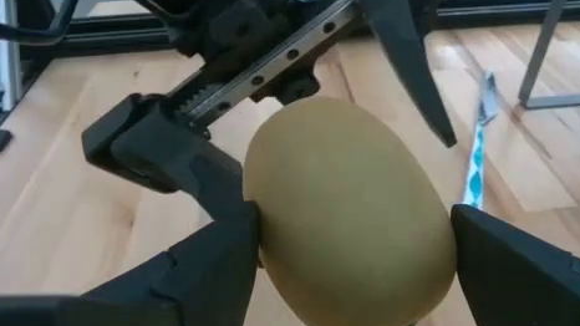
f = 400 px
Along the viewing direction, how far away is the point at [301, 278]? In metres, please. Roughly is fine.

0.09

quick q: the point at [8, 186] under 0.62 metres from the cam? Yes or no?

yes

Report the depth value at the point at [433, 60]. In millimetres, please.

448

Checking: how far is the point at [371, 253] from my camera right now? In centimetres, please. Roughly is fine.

9

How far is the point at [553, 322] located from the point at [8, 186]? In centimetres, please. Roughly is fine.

38

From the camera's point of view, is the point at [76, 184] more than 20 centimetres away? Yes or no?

yes

